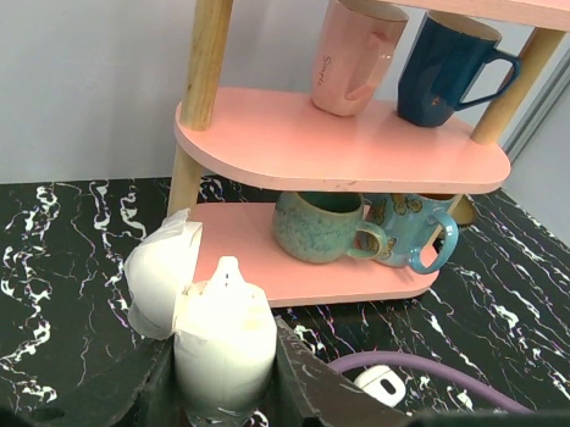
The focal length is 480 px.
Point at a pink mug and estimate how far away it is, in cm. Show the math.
Position in the image: (361, 28)
Edge pixels: (319, 47), (389, 66)
Apparent size = √((389 − 319)² + (66 − 47)²) = 73 px
Real size ≈ 7.6 cm
Distance from the camera = focal length × real size ÷ apparent size = 480 × 7.6 ÷ 73 = 50.0 cm
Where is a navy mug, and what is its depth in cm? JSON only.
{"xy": [453, 48], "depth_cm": 49.9}
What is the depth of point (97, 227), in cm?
61.8
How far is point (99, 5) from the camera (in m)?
0.526
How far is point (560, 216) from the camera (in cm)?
89.1
